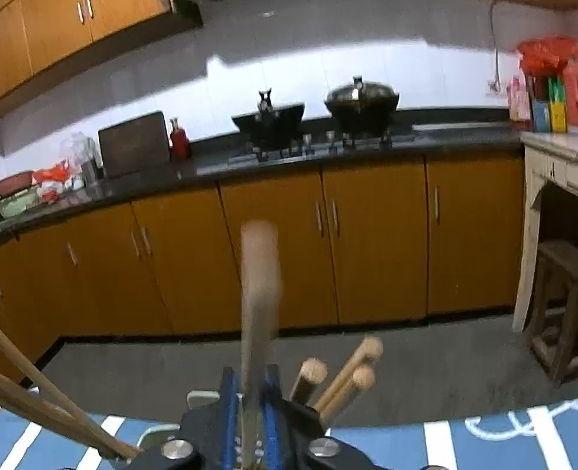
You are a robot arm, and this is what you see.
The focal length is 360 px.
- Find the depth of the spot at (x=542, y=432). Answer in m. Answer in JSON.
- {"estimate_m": 0.282}
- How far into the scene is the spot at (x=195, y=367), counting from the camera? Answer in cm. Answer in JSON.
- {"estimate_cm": 145.1}
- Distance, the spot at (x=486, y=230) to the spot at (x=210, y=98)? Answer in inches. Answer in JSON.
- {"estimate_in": 56.3}
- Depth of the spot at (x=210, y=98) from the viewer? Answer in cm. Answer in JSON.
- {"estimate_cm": 176.6}
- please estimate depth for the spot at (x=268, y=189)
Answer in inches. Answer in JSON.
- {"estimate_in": 52.0}
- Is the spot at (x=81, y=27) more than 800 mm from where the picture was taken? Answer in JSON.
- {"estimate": true}
